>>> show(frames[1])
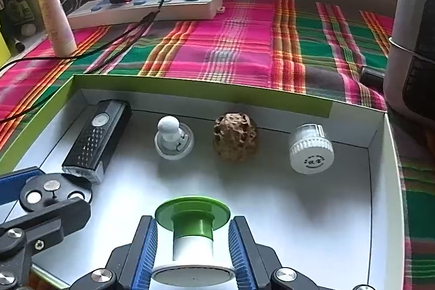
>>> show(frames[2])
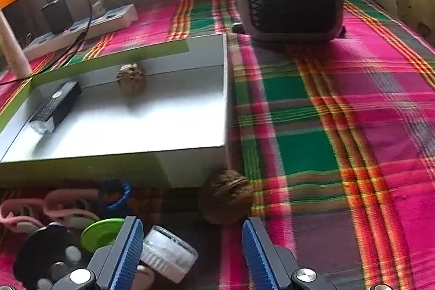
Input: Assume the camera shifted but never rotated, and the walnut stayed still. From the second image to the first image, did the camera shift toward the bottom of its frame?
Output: Yes
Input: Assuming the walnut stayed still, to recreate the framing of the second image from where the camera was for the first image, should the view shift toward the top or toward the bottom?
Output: Toward the top
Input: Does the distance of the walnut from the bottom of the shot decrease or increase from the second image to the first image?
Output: Increase
